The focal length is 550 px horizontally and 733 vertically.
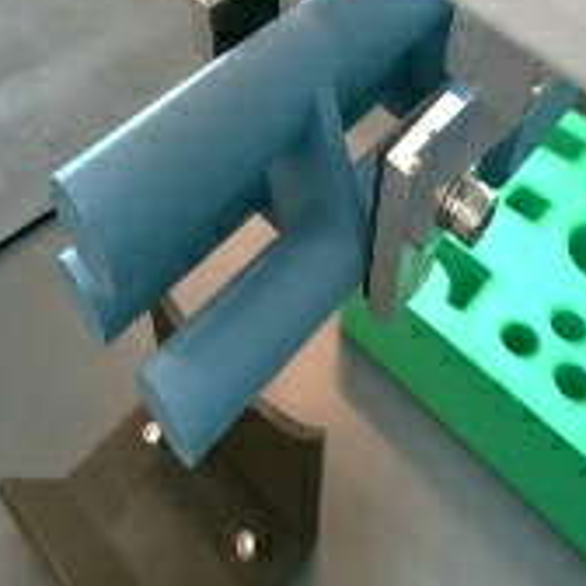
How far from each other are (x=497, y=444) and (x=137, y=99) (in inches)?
14.22

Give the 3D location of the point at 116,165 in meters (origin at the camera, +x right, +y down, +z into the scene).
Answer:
(-0.034, -0.018, 0.104)

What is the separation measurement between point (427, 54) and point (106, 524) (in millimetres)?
235

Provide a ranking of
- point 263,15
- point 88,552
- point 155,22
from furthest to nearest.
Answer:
point 155,22 → point 88,552 → point 263,15

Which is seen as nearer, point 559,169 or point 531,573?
point 531,573

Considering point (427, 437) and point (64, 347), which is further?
point (64, 347)

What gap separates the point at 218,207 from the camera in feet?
0.381

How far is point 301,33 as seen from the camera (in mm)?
126

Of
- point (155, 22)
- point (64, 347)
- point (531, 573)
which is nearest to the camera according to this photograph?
point (531, 573)

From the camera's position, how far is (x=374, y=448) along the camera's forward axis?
0.320 m

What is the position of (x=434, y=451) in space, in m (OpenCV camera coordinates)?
(0.083, 0.070, 0.320)

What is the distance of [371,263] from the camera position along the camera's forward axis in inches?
5.19

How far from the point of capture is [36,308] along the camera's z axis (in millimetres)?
376

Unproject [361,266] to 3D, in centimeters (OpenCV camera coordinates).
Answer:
(1.7, -0.5, 13.6)

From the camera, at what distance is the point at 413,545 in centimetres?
28.7

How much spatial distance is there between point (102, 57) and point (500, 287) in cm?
35.4

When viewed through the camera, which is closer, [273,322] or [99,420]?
[273,322]

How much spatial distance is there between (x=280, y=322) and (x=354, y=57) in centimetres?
5.2

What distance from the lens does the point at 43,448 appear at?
31.5 centimetres

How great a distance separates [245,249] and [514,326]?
196 millimetres

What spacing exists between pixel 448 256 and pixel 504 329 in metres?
0.058

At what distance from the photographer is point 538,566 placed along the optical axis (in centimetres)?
28.1

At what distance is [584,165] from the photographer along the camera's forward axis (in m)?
0.396
